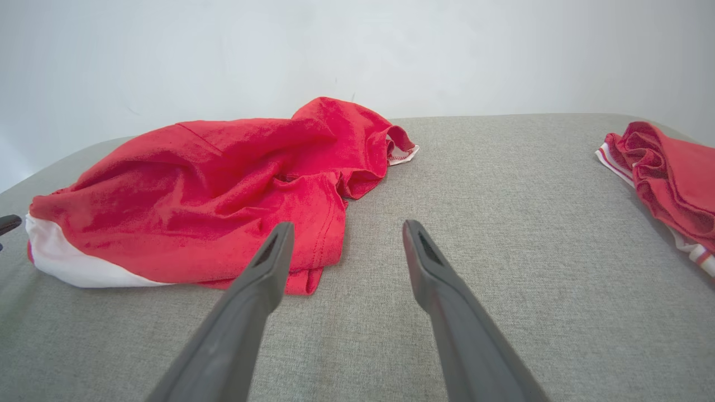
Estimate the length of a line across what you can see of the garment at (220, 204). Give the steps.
Real size ~ 13.5 cm
Opposite edges: (218, 287), (224, 121)
Apparent size = sqrt((224 - 218)**2 + (287 - 121)**2) = 166 px
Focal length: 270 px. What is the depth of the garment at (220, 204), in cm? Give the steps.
Depth = focal length * real size / apparent size = 270 * 13.5 / 166 = 22.0 cm
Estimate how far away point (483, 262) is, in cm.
18.9
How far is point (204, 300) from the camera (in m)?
0.193
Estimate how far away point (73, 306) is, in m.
0.202
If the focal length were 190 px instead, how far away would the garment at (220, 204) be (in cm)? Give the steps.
Depth = focal length * real size / apparent size = 190 * 13.5 / 166 = 15.5 cm
